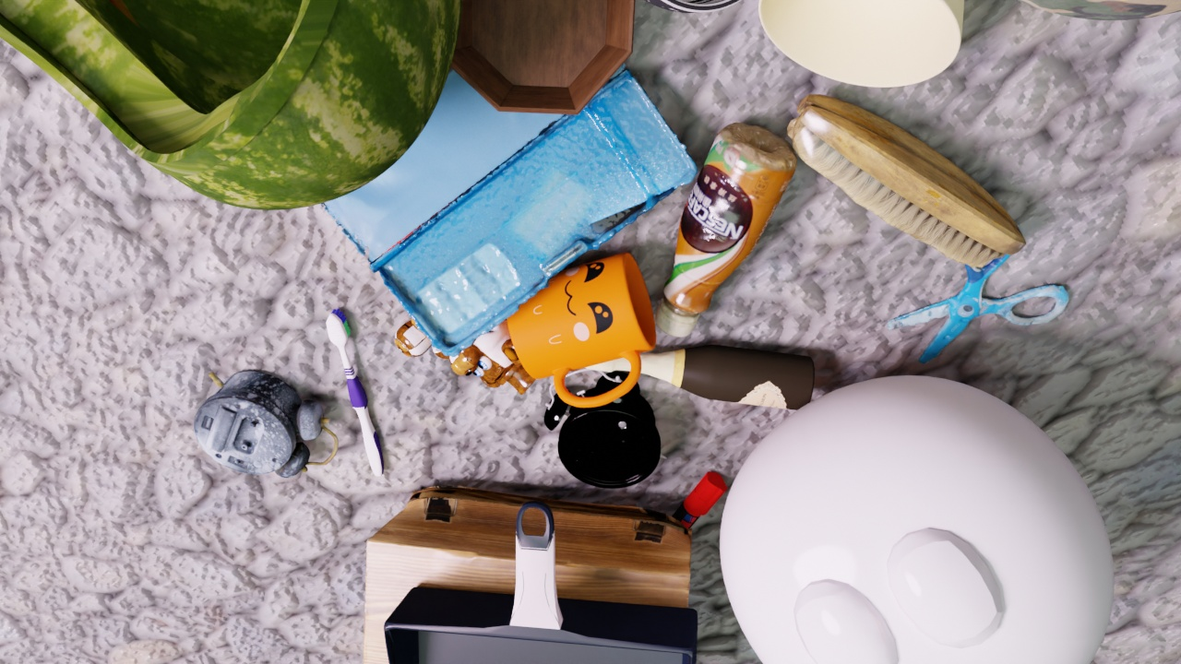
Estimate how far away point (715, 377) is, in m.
0.67
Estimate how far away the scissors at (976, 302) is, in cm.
65.5
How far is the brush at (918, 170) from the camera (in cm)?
58.7
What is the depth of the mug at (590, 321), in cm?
65.0
